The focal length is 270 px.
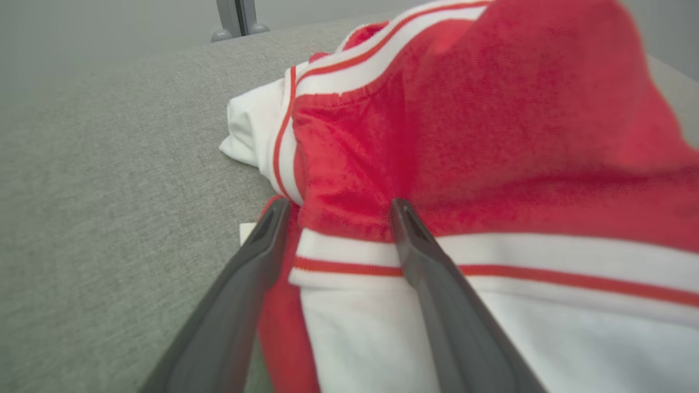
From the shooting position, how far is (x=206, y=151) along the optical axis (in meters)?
0.135

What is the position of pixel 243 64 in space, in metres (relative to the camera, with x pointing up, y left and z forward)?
(0.091, 0.074, 0.188)

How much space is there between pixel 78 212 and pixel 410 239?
0.137 metres

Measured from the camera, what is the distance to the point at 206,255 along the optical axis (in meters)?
0.105

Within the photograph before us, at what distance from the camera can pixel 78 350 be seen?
0.083 meters

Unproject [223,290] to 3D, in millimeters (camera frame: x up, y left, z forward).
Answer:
(-24, 31, 65)

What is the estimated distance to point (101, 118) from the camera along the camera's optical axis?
145 millimetres

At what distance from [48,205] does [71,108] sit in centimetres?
7.4

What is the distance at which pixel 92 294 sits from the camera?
9.3cm

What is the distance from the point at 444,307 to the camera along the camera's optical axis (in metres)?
0.063

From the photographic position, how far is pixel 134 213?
11.2 centimetres

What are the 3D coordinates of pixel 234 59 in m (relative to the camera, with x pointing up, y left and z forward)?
(0.096, 0.083, 0.191)

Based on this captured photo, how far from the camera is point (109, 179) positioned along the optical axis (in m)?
0.121

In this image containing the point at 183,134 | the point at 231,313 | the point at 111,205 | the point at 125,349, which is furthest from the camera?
the point at 183,134

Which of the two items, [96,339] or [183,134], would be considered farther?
[183,134]

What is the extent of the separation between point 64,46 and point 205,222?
19.01 inches

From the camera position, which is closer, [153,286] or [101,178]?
[153,286]

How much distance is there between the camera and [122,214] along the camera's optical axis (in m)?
0.111

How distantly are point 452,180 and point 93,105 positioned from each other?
201 millimetres

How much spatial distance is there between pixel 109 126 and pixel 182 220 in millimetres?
82

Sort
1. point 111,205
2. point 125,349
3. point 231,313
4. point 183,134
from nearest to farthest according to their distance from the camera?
1. point 231,313
2. point 125,349
3. point 111,205
4. point 183,134

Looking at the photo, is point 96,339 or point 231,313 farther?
point 96,339

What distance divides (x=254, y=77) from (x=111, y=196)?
0.109 meters
